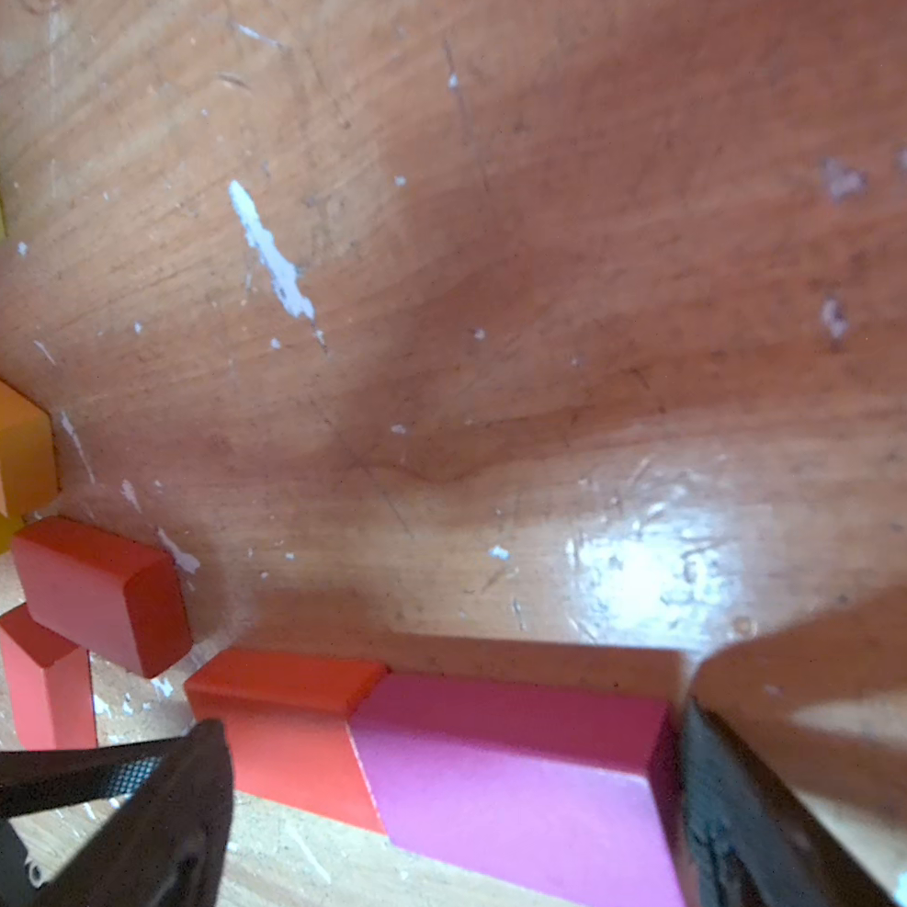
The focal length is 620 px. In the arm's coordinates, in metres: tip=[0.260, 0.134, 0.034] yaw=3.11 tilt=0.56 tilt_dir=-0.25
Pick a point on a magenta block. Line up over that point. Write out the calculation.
Magenta block: at (524, 790)
Spot straight below the gripper: (497, 700)
Offset right in the picture ≈ 0.008 m
Offset up in the picture ≈ -0.009 m
Picture right, in the arm's axes = (cos(yaw), sin(yaw)) = (cos(3.11), sin(3.11)) = (-1.000, 0.032)
Picture up, in the arm's axes = (-sin(yaw), cos(yaw)) = (-0.032, -1.000)
Move = offset right * picture right + offset up * picture up = 0.008 * (-1.000, 0.032) + (-0.009) * (-0.032, -1.000) = (-0.008, 0.009) m
Goal = tip + move = (0.260, 0.134) + (-0.008, 0.009) = (0.252, 0.143) m
Length of the move = sqrt((-0.008)^2 + 0.009^2) = 0.012 m
Already lined up (within 0.02 m)? 0.012 < 0.02, so yes
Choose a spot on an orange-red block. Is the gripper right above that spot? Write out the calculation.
Orange-red block: at (289, 734)
Spot straight below the gripper: (497, 700)
Offset right in the picture ≈ -0.044 m
Offset up in the picture ≈ -0.025 m
Picture right, in the arm's axes = (cos(yaw), sin(yaw)) = (cos(3.11), sin(3.11)) = (-1.000, 0.032)
Picture up, in the arm's axes = (-sin(yaw), cos(yaw)) = (-0.032, -1.000)
Move = offset right * picture right + offset up * picture up = -0.044 * (-1.000, 0.032) + (-0.025) * (-0.032, -1.000) = (0.045, 0.024) m
Goal = tip + move = (0.260, 0.134) + (0.045, 0.024) = (0.305, 0.158) m
Length of the move = sqrt(0.045^2 + 0.024^2) = 0.051 m
Lined up (within 0.02 m)? 0.051 >= 0.02, so no
